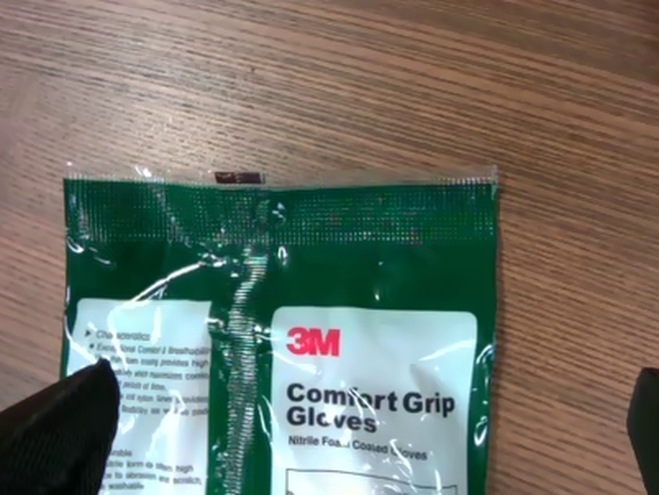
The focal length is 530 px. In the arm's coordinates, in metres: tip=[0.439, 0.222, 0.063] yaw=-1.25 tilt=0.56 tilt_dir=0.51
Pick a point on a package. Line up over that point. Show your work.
Package: pixel (282, 300)
Going straight down, the gripper lands at: (398, 344)
Offset right in the image ≈ -0.035 m
Offset up in the image ≈ 0.012 m
Image right, in the arm's axes = (cos(yaw), sin(yaw)) = (cos(-1.25), sin(-1.25)) = (0.315, -0.949)
Image up, in the arm's axes = (-sin(yaw), cos(yaw)) = (0.949, 0.315)
Move = offset right · image right + offset up · image up = -0.035 · (0.315, -0.949) + 0.012 · (0.949, 0.315) = (0.000, 0.037) m
New position = tip + move = (0.439, 0.222) + (0.000, 0.037) = (0.439, 0.259) m
Length of the move = √(0.000² + 0.037²) = 0.037 m
Lined up before the move (within 0.02 m)? 0.037 ≥ 0.02, so no
